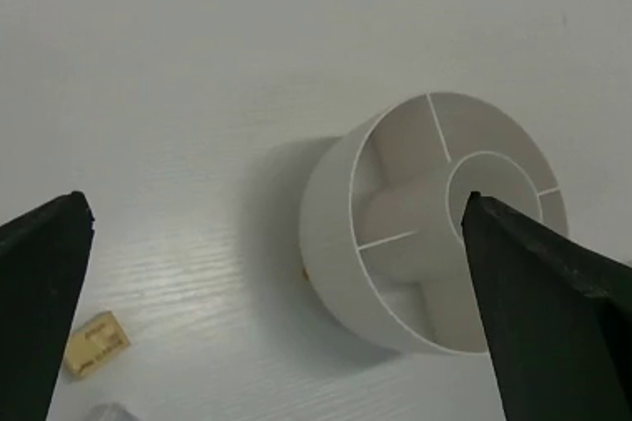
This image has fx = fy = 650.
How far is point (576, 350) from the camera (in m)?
0.091
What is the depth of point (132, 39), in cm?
41.3
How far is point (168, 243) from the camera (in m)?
0.385
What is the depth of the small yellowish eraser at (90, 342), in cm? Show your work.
Actual size ≈ 2.2 cm
Edges: (80, 329), (105, 362)
Size in pixels = √((105 - 80)² + (362 - 329)²) = 41 px
Distance = focal length × actual size / size in pixels = 650 × 2.2 / 41 = 34.9 cm
